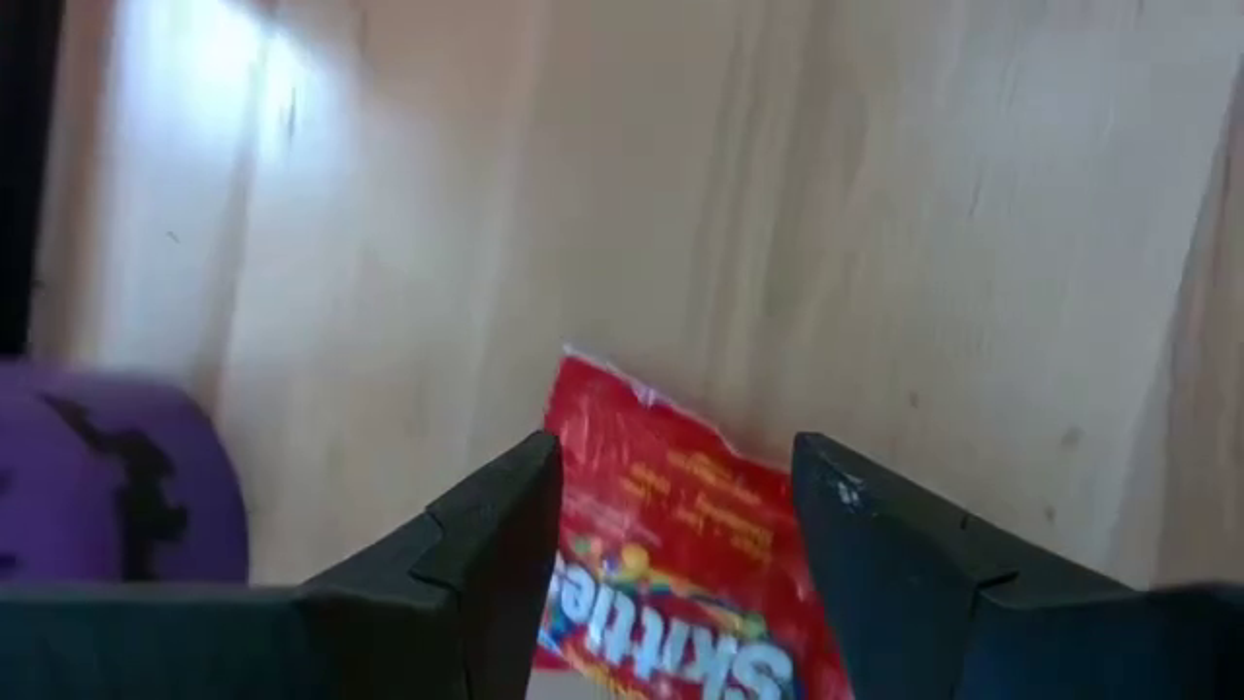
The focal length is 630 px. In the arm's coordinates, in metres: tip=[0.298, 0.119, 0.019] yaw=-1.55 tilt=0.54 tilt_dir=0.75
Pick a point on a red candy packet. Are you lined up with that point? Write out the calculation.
Red candy packet: pixel (671, 535)
Spot straight below the gripper: (709, 454)
Error right in the image ≈ -0.006 m
Error up in the image ≈ -0.016 m
Image right, in the arm's axes = (cos(yaw), sin(yaw)) = (cos(-1.55), sin(-1.55)) = (0.021, -1.000)
Image up, in the arm's axes = (-sin(yaw), cos(yaw)) = (1.000, 0.021)
Move = error right × image right + error up × image up = -0.006 × (0.021, -1.000) + (-0.016) × (1.000, 0.021) = (-0.016, 0.006) m
Goal = tip + move = (0.298, 0.119) + (-0.016, 0.006) = (0.282, 0.125) m
Length of the move = √((-0.016)² + 0.006²) = 0.017 m
Lined up (within 0.02 m)? 0.017 < 0.02, so yes
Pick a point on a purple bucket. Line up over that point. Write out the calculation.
Purple bucket: pixel (107, 477)
Spot straight below the gripper: (709, 454)
Error right in the image ≈ -0.143 m
Error up in the image ≈ -0.009 m
Image right, in the arm's axes = (cos(yaw), sin(yaw)) = (cos(-1.55), sin(-1.55)) = (0.021, -1.000)
Image up, in the arm's axes = (-sin(yaw), cos(yaw)) = (1.000, 0.021)
Move = error right × image right + error up × image up = -0.143 × (0.021, -1.000) + (-0.009) × (1.000, 0.021) = (-0.012, 0.143) m
Goal = tip + move = (0.298, 0.119) + (-0.012, 0.143) = (0.286, 0.262) m
Length of the move = √((-0.012)² + 0.143²) = 0.144 m
Lined up to begin with (within 0.02 m)? 0.144 ≥ 0.02, so no
